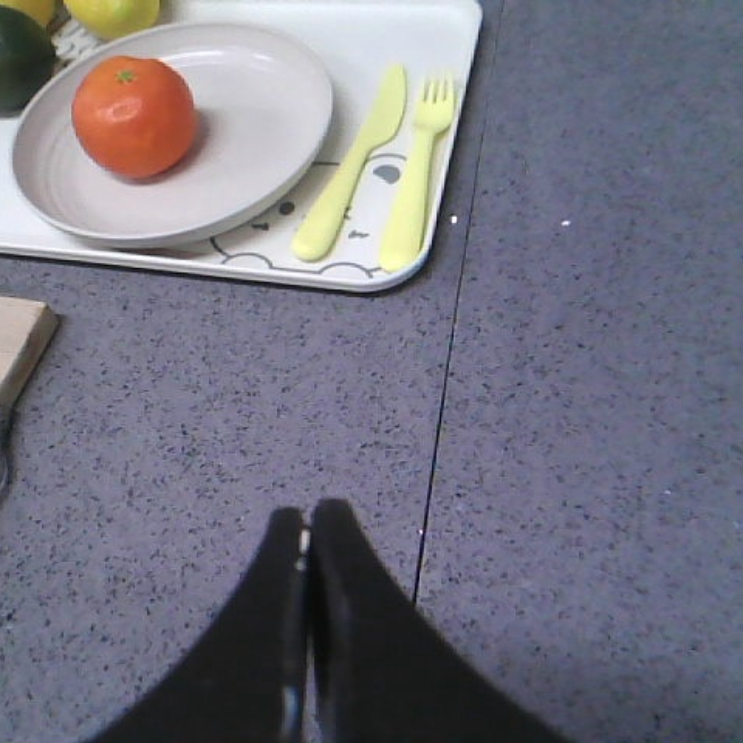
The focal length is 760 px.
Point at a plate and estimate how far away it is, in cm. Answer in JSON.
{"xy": [260, 89], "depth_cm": 51.5}
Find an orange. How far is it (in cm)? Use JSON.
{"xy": [133, 116], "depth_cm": 43.1}
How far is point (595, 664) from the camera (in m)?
0.28
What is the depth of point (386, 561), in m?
0.32
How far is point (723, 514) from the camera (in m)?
0.31
